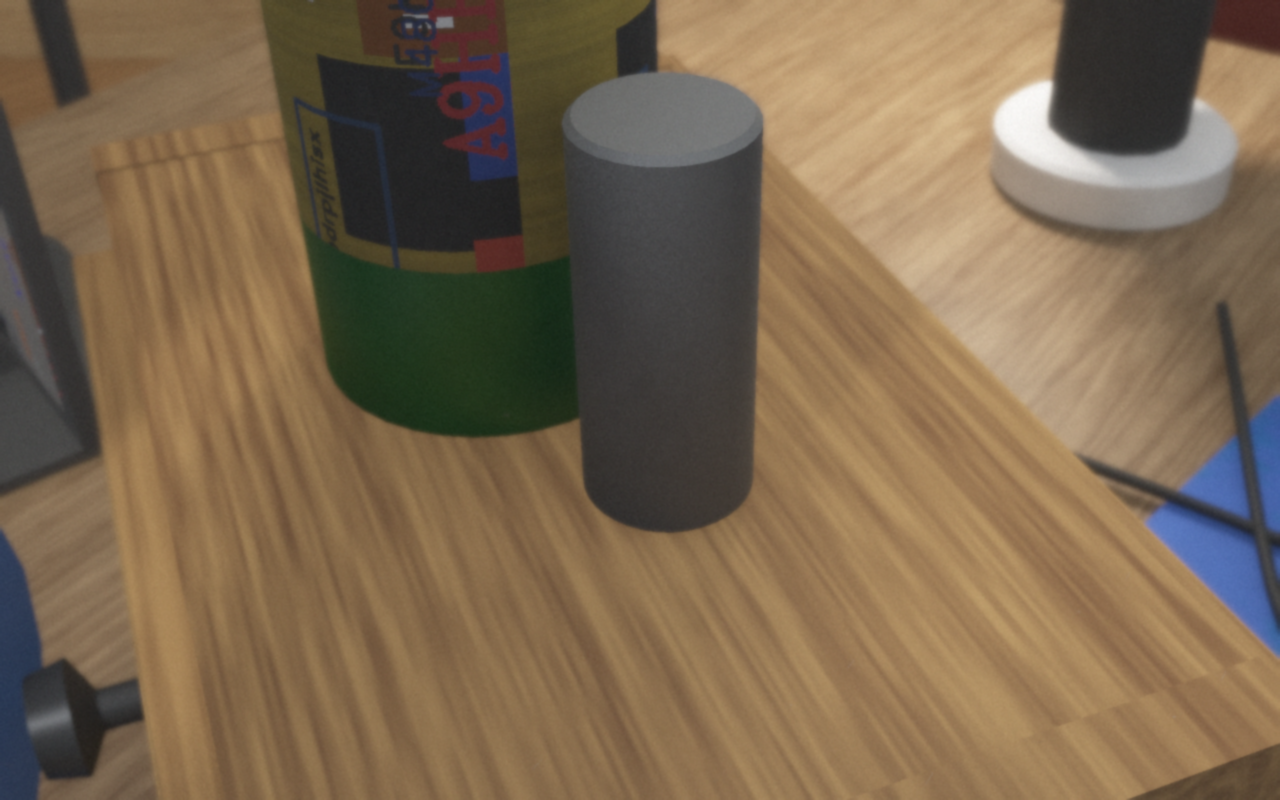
- Camera-to-cylinder near (665, 294) range?
- 24.9cm
- Camera-to-point (1189, 501) range?
- 65.3cm
- Camera-to-point (946, 642) range?
- 25.8cm
